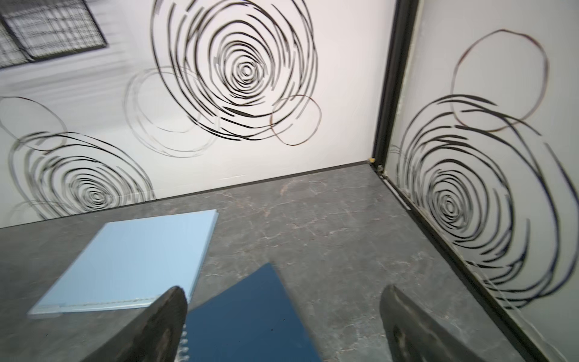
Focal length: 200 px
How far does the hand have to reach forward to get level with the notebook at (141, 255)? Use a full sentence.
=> The axial distance from the jaws to the notebook at (141, 255) is 22.1 centimeters.
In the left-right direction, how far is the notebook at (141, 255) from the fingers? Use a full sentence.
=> The left/right displacement of the notebook at (141, 255) relative to the tool tip is 27.2 centimeters to the left.
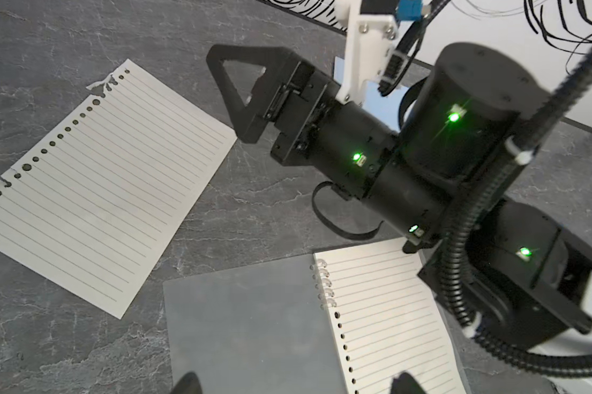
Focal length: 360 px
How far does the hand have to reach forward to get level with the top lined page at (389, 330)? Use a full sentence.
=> The axial distance from the jaws to the top lined page at (389, 330) is 21.3 centimeters.
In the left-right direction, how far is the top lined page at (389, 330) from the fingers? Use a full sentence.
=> The left/right displacement of the top lined page at (389, 330) relative to the tool tip is 9.7 centimeters to the right.
